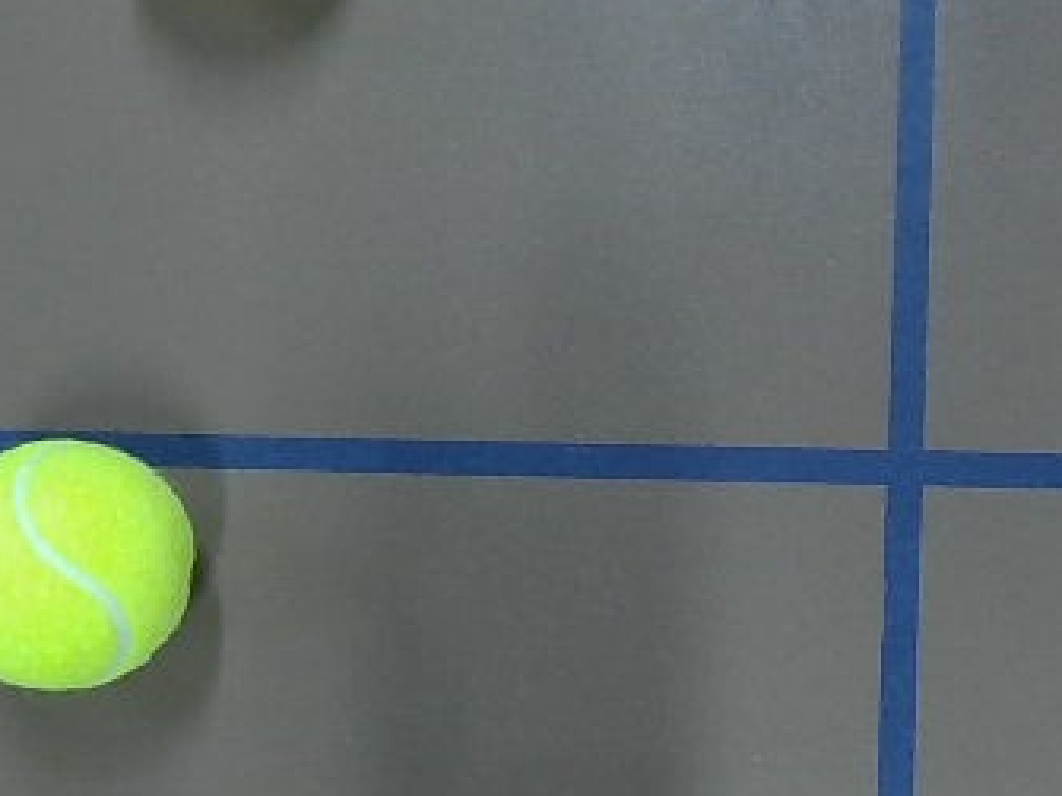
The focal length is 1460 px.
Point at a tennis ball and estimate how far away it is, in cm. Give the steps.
Location: (58, 562)
Endpoints: (58, 439), (58, 689)
Size in the image = 689 - 439 = 250 px
Physical size ≈ 6.6 cm
Depth = focal length * physical size / size in the image = 1460 * 6.6 / 250 = 38.5 cm
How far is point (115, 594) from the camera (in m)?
0.376
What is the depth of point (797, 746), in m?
0.411
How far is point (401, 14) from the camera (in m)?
0.438
